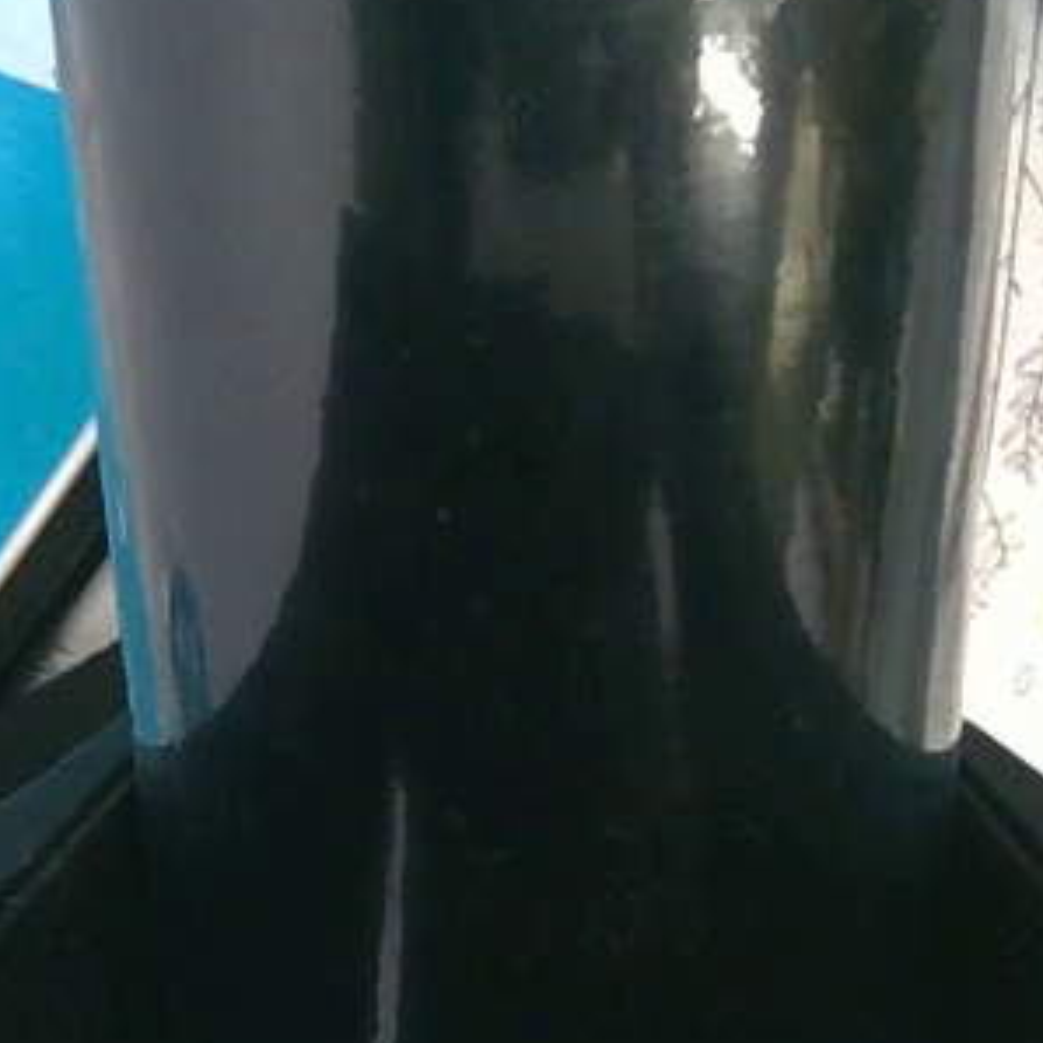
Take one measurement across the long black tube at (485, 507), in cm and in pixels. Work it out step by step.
Physical size ≈ 5.4 cm
Endpoints: (113, 507), (964, 507)
Size in pixels = 964 - 113 = 851 px
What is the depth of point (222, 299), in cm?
8.2
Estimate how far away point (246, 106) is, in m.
0.08
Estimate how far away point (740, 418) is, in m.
0.08
